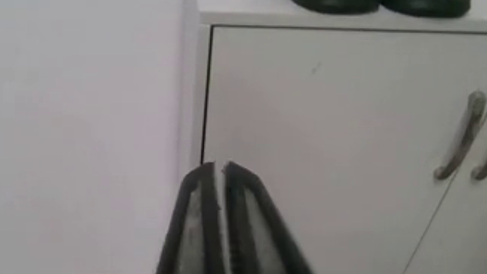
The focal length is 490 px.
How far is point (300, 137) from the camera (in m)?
0.470
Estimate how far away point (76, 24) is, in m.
0.703
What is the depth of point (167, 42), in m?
0.721
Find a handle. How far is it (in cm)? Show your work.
Location: (477, 97)
Edge pixels: (443, 179), (483, 92)
Size in pixels = sqrt((483 - 443)**2 + (179 - 92)**2) = 96 px
True size ~ 9.5 cm
Distance = focal length * true size / size in pixels = 490 * 9.5 / 96 = 48.5 cm
